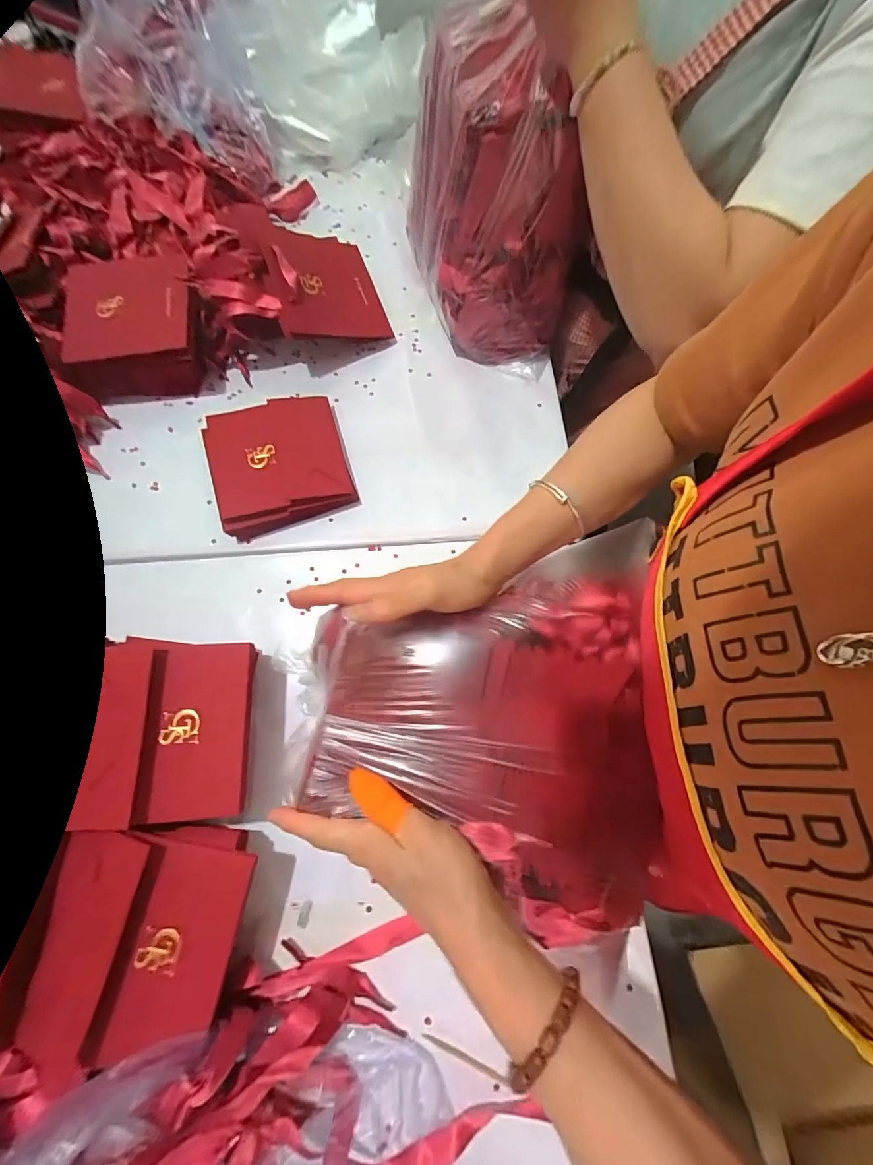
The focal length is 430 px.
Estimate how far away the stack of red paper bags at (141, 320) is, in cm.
50.9
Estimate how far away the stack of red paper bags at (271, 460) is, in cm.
48.4
